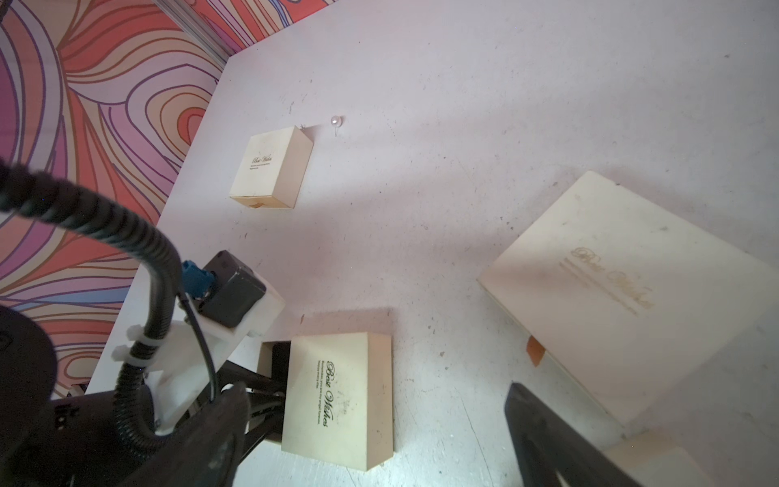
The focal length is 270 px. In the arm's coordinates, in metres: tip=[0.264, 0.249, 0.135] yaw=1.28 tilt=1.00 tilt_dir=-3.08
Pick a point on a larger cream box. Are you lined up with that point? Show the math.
Larger cream box: at (611, 286)
Where the gripper would land, going straight down: (460, 391)
Error right in the image ≈ 0.093 m
Error up in the image ≈ 0.049 m
Image right, in the arm's axes = (cos(yaw), sin(yaw)) = (cos(1.28), sin(1.28)) = (0.287, 0.958)
Image up, in the arm's axes = (-sin(yaw), cos(yaw)) = (-0.958, 0.287)
Move = error right × image right + error up × image up = 0.093 × (0.287, 0.958) + 0.049 × (-0.958, 0.287) = (-0.020, 0.103) m
Target = tip + move = (0.264, 0.249) + (-0.020, 0.103) = (0.244, 0.352) m
Length of the move = √((-0.020)² + 0.103²) = 0.105 m
Lined up (within 0.02 m)? 0.105 ≥ 0.02, so no
